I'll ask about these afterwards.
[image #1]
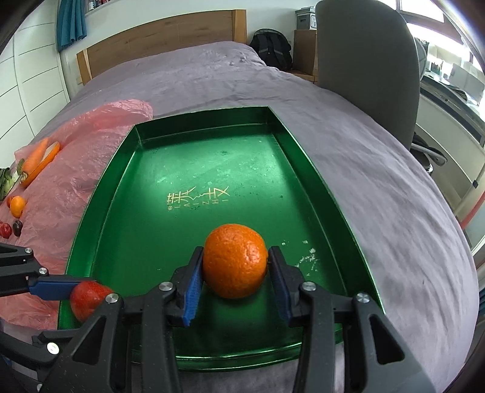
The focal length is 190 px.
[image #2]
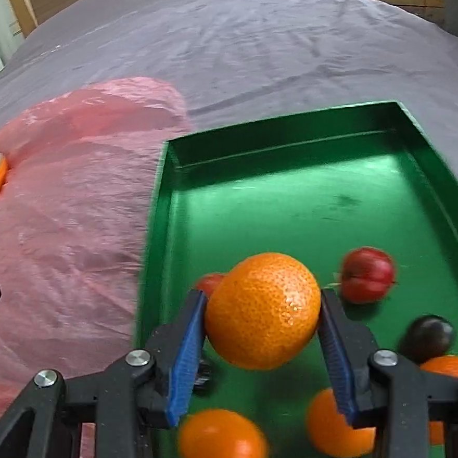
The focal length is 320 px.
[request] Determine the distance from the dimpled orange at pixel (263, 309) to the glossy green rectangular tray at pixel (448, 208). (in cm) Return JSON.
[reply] {"answer_cm": 17.6}
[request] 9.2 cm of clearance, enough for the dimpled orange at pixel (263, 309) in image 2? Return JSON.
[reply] {"answer": true}
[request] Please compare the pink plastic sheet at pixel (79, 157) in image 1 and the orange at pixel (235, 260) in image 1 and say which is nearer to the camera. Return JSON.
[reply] {"answer": "orange"}
